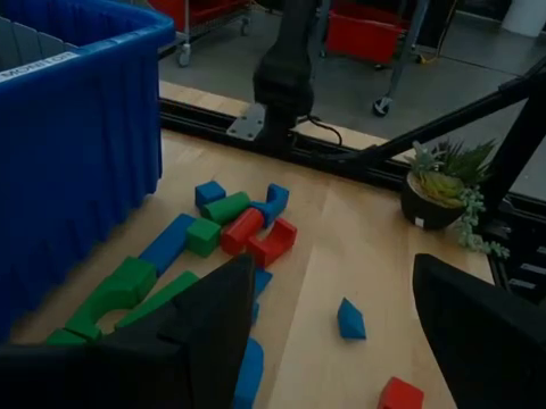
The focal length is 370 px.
is the surface at x=487, y=21 closer than 10000 millimeters to the camera Yes.
What distance separates the surface at x=345, y=222 from the camera in millimetres? Roughly 526 millimeters.
The surface at x=15, y=174 to the surface at x=297, y=189, how far in millimetres? Approximately 376 millimeters.
How far do you reckon the surface at x=320, y=72 is from the surface at x=345, y=222 in millimetres? Just about 2943 millimeters.
